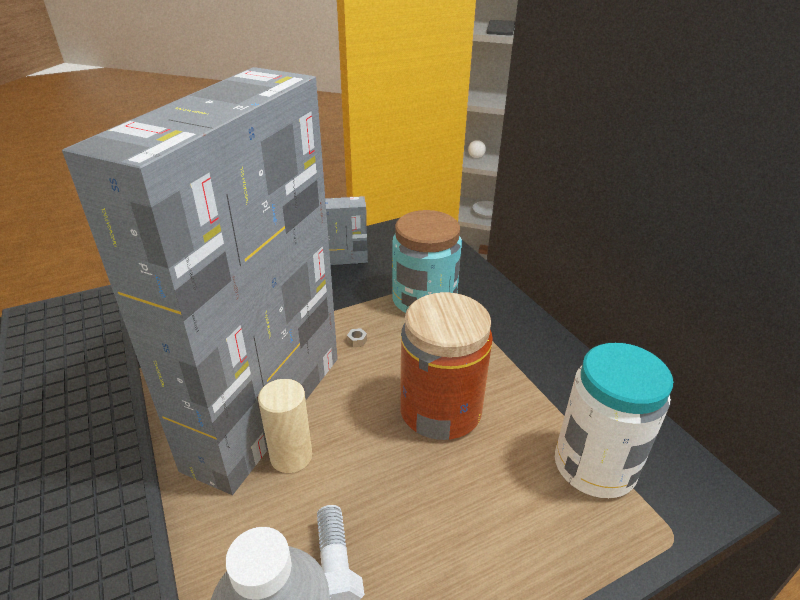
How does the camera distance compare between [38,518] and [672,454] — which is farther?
[672,454]

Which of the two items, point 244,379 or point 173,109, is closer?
point 173,109

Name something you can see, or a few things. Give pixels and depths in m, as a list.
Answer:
- bolt (336, 556): 0.414 m
- cylinder (286, 425): 0.462 m

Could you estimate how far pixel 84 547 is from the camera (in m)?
0.426

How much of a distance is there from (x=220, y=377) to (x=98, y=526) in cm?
15.7

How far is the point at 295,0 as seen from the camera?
3.469m

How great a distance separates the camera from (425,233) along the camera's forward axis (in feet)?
2.035

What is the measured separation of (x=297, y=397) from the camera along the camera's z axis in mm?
463

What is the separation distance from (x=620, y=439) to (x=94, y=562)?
1.305 ft

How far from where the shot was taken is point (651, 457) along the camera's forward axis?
51.7 centimetres

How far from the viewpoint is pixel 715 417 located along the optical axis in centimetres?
67.2

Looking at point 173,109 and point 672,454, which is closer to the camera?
point 173,109

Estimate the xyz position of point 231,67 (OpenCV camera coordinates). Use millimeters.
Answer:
(-1130, -1559, 3851)

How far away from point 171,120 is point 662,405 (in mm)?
391

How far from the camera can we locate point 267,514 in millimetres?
468

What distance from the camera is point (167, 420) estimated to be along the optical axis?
1.487 ft

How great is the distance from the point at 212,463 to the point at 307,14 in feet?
11.771

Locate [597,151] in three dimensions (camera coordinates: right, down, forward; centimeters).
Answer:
(24.8, -18.6, 72.1)
